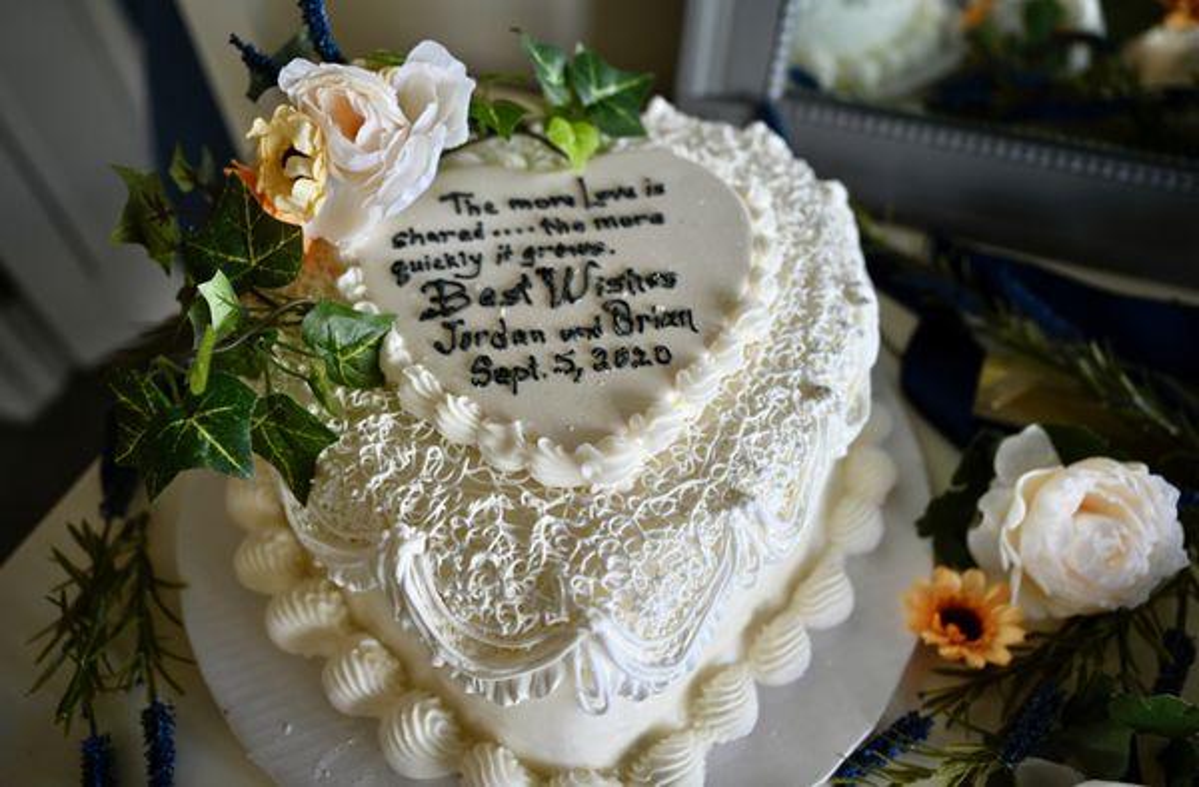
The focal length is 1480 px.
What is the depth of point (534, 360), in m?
0.50
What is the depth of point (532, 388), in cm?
49.0
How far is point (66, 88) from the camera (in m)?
0.71
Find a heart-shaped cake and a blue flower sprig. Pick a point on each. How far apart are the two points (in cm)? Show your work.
Heart-shaped cake: at (586, 472), depth ≈ 46.9 cm
Blue flower sprig: at (112, 644), depth ≈ 55.9 cm
Difference across the image ≈ 19.3 cm
Depth difference = 55.9 - 46.9 = 9.0 cm
Total distance = √(difference across the image² + depth difference²) = √(19.3² + 9.0²) = 21.3 cm
